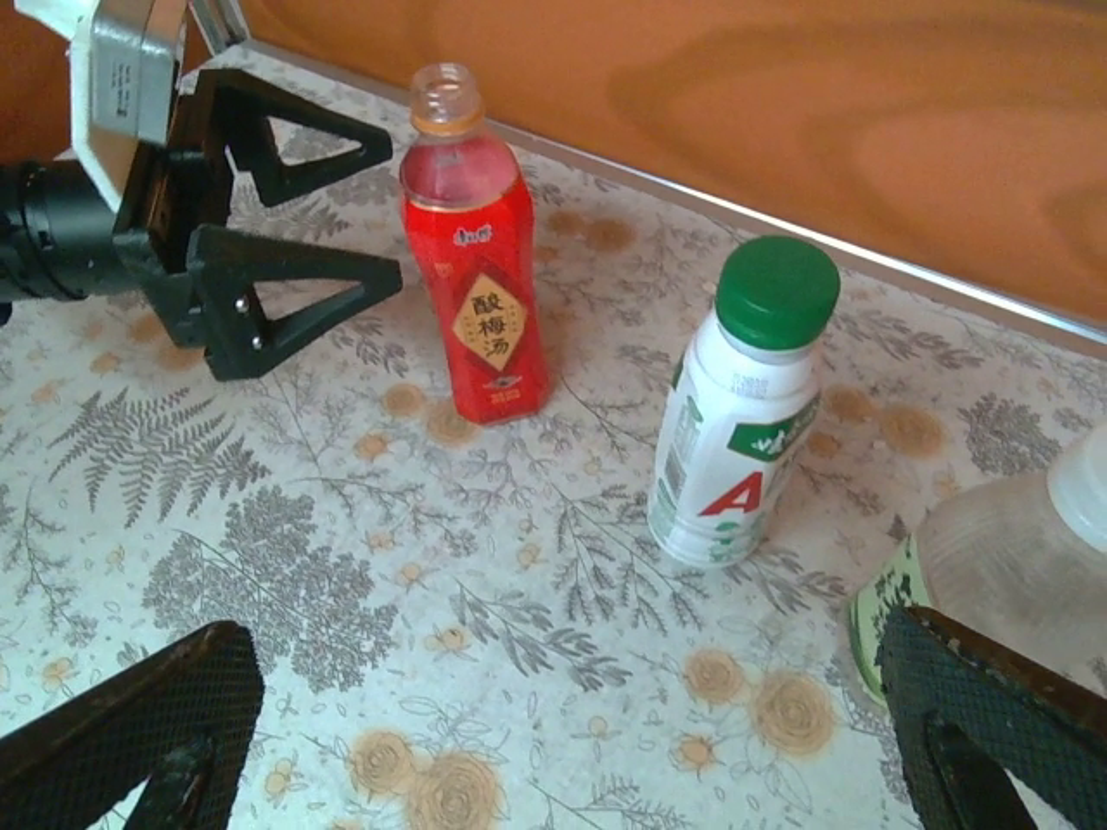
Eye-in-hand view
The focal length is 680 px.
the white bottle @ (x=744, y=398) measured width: 0.06 m
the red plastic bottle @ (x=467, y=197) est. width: 0.06 m
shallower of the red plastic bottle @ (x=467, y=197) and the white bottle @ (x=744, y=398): the white bottle
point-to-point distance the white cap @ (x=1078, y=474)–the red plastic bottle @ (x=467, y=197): 0.24 m
